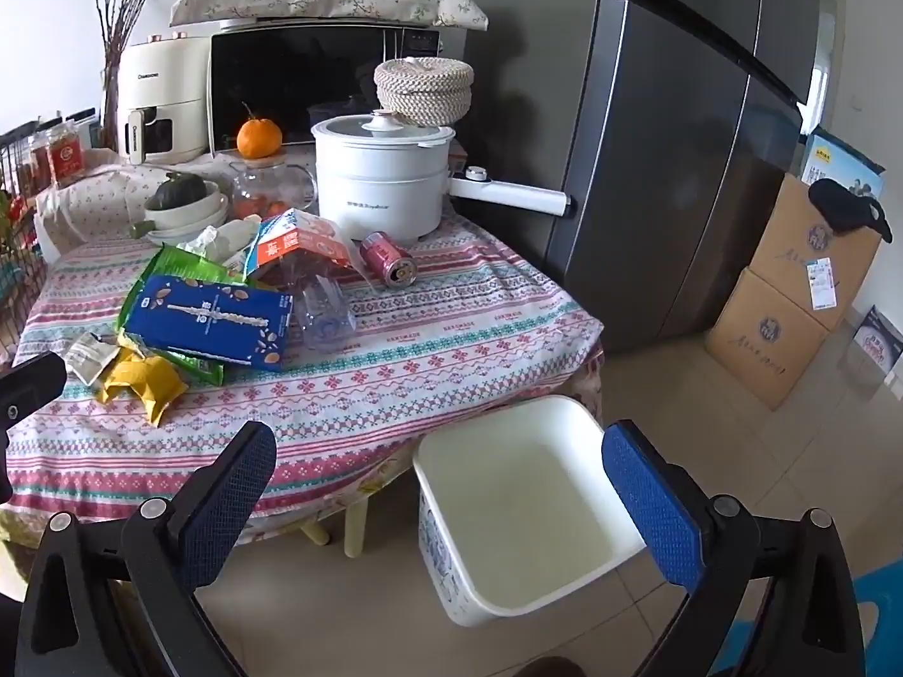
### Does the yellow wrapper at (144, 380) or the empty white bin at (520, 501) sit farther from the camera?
the empty white bin

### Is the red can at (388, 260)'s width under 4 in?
yes

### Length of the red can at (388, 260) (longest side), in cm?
about 9 cm

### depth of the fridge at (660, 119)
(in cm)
about 53 cm

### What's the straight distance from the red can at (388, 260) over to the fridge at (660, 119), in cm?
about 52 cm

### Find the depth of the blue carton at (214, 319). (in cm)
about 36 cm

